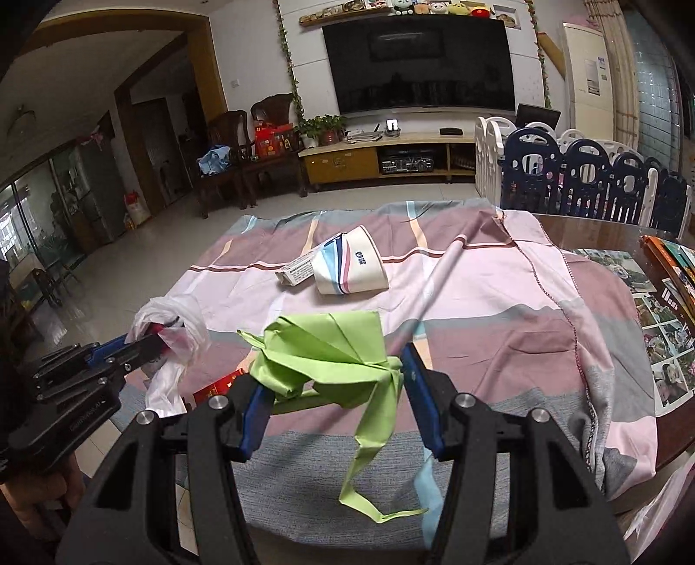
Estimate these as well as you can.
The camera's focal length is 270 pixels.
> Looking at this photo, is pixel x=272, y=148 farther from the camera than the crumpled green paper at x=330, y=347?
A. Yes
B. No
A
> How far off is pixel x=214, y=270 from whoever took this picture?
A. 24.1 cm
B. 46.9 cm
B
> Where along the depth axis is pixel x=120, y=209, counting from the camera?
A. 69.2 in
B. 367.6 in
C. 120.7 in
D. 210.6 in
C
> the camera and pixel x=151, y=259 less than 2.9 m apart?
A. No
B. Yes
B
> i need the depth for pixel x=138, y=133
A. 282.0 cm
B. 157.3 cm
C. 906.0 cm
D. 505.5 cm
A
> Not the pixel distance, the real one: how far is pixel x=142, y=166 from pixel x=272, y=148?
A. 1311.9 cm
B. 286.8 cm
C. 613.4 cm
B
